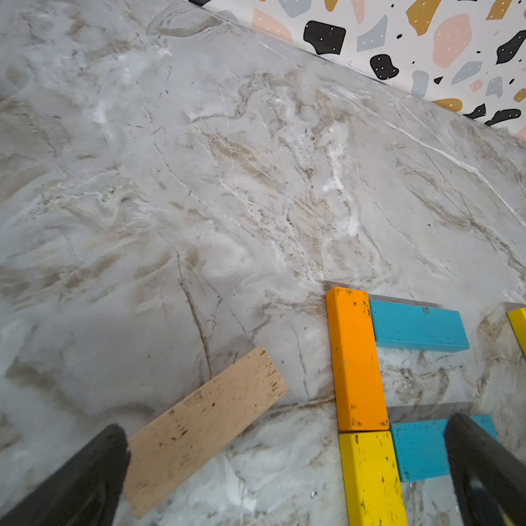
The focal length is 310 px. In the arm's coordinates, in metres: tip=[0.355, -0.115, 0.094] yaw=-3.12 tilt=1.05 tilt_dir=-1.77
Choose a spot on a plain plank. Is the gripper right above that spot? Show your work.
Plain plank: at (207, 425)
Spot straight below the gripper: (223, 446)
Error right in the picture ≈ -0.009 m
Error up in the picture ≈ 0.008 m
Picture right, in the arm's axes = (cos(yaw), sin(yaw)) = (cos(-3.12), sin(-3.12)) = (-1.000, -0.022)
Picture up, in the arm's axes = (-sin(yaw), cos(yaw)) = (0.022, -1.000)
Move = error right · picture right + error up · picture up = -0.009 · (-1.000, -0.022) + 0.008 · (0.022, -1.000) = (0.009, -0.008) m
Target = tip + move = (0.355, -0.115) + (0.009, -0.008) = (0.364, -0.123) m
Length of the move = √(0.009² + (-0.008)²) = 0.012 m
Lined up (within 0.02 m)? 0.012 < 0.02, so yes
